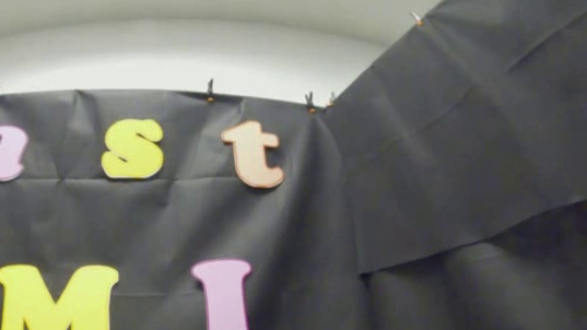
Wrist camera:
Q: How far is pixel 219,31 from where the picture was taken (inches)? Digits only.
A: 68.2
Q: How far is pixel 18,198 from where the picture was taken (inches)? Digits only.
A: 30.4
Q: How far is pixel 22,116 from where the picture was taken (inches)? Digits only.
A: 36.6
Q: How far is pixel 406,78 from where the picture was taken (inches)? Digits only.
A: 41.5
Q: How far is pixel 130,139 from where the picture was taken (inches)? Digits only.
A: 40.3
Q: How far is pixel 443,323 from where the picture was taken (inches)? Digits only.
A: 29.7
